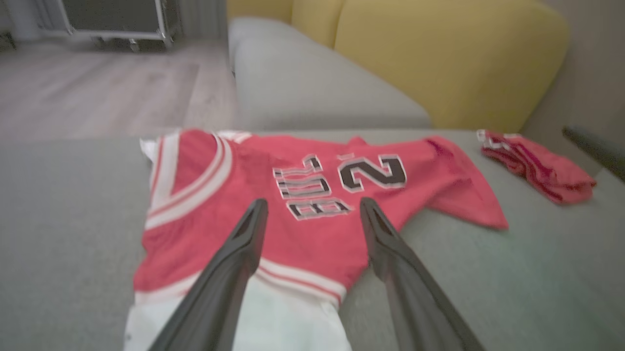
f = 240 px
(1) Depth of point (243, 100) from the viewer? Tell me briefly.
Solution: Point (243, 100) appears at a camera distance of 0.751 metres.
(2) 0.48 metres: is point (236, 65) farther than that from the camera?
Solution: Yes
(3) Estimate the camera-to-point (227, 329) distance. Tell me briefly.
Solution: Seen from the camera, point (227, 329) lies at a depth of 0.063 metres.
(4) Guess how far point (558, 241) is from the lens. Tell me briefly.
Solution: Point (558, 241) sits 0.281 metres from the camera.
